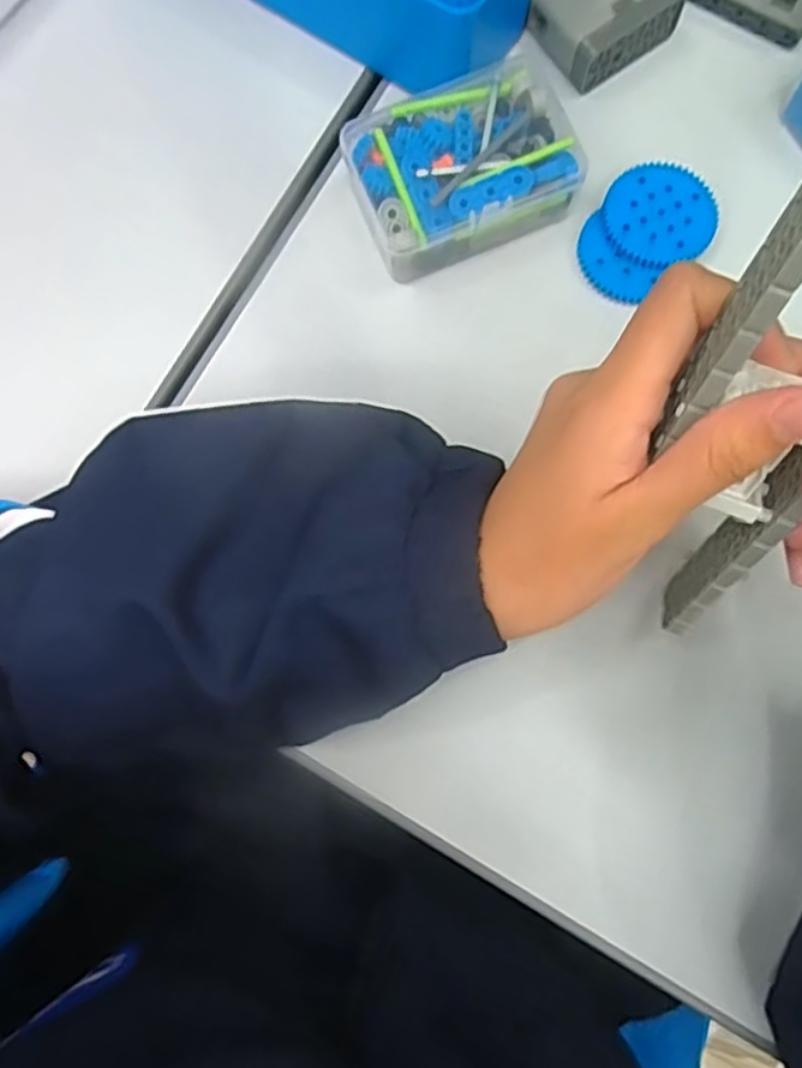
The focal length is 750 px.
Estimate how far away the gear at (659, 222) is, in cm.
33.9
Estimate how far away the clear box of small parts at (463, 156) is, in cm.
33.7
